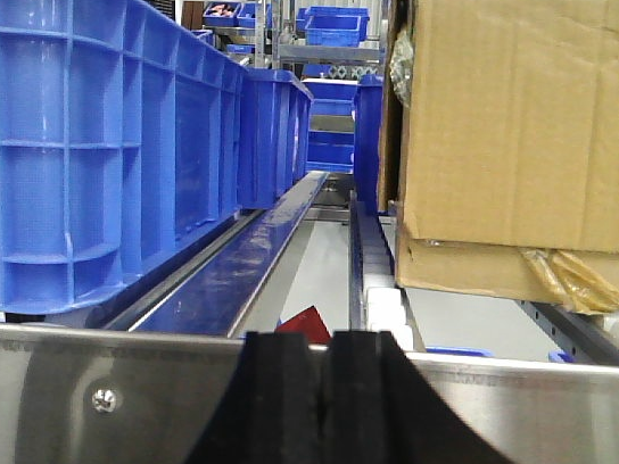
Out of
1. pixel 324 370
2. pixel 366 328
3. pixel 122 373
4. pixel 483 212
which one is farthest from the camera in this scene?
pixel 483 212

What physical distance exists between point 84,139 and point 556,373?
22.9 centimetres

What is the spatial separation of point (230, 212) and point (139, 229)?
271 mm

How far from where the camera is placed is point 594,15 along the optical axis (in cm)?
31.9

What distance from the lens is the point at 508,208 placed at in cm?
34.3

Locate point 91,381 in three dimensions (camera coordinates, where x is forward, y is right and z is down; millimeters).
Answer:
(189, -72, 49)

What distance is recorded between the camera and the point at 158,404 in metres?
0.190

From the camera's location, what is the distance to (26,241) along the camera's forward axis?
10.59 inches

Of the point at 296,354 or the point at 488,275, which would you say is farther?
the point at 488,275

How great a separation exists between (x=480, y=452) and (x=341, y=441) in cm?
2.0

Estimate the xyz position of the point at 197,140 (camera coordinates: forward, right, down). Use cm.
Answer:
(46.8, -9.2, -7.6)

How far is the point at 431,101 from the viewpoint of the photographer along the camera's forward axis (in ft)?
1.122

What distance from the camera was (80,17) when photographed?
254 millimetres

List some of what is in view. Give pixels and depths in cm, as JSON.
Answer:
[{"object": "cardboard box", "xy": [534, 124], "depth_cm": 33.3}, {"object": "steel shelf rail", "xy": [91, 402], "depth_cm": 18.9}]

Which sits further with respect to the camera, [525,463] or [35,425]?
[525,463]

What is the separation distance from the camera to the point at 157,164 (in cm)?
37.0

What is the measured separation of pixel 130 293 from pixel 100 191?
7.2 centimetres

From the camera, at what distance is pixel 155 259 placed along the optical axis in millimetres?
364
